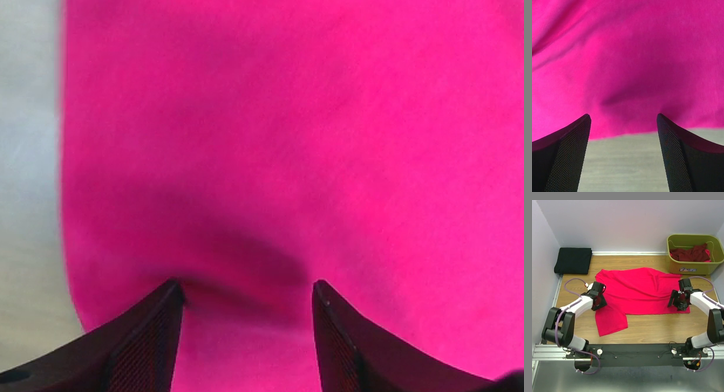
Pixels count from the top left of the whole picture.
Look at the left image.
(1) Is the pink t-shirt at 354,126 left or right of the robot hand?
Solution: right
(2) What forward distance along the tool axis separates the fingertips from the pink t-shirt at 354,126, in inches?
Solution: ~1.1 inches
